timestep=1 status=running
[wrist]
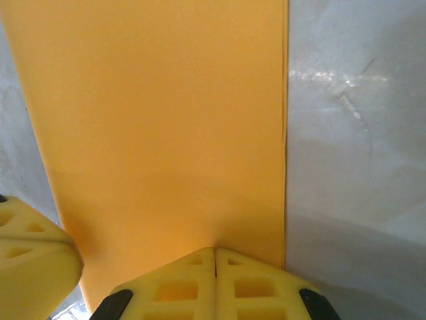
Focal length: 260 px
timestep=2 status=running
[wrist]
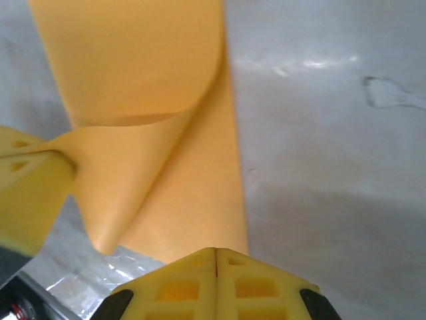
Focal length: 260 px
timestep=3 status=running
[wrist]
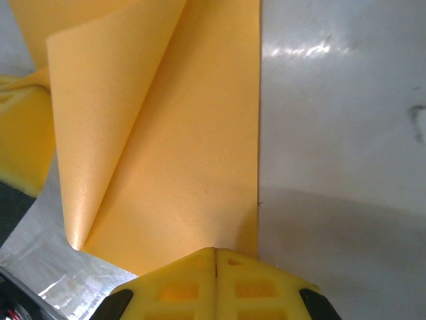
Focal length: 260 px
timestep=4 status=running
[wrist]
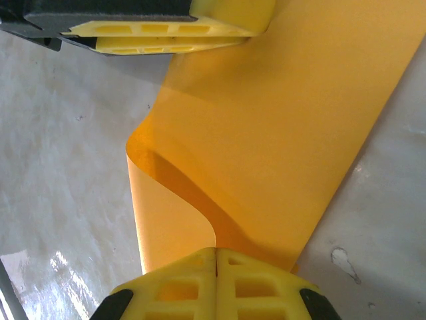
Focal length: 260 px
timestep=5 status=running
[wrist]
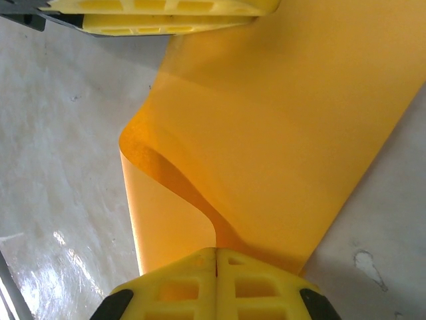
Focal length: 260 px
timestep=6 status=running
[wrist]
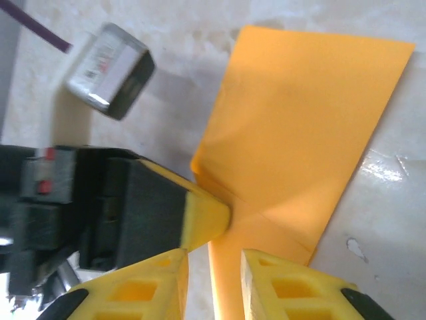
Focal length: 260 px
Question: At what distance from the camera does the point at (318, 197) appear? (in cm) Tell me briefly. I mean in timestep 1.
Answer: Roughly 6.4 cm.

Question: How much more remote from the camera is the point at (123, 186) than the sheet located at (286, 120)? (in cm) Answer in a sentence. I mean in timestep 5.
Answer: Depth difference is 5.3 cm.

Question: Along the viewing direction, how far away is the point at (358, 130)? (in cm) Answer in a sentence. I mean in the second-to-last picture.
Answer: Its depth is about 7.8 cm.

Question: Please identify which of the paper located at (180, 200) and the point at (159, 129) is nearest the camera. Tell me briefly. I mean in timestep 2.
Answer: the point at (159, 129)

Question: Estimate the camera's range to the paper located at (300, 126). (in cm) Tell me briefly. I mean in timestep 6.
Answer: Looks like 14.2 cm.

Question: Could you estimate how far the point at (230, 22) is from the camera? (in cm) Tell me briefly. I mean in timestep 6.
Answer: 17.5 cm or so.

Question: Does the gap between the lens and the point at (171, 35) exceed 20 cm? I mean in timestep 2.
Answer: No

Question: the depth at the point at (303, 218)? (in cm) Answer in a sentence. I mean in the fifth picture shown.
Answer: That's 8.6 cm.

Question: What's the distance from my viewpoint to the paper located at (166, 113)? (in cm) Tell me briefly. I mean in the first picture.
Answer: Somewhere near 8.1 cm.

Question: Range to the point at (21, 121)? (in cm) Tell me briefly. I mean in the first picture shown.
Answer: Somewhere near 17.5 cm.

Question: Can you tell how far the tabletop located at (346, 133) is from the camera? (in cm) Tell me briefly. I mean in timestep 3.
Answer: Around 5.7 cm.

